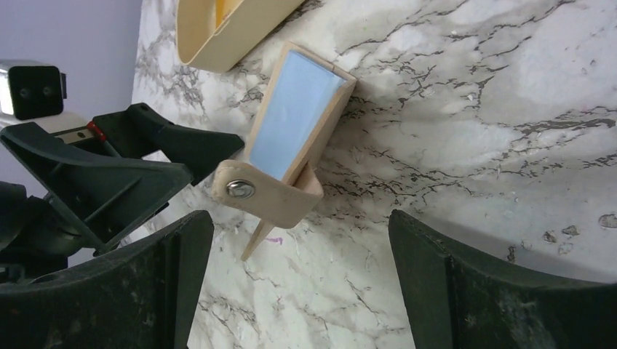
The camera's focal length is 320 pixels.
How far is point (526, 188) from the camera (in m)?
0.131
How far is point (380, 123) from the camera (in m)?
0.187
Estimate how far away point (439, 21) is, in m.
0.162
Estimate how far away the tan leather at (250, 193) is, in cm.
12.9
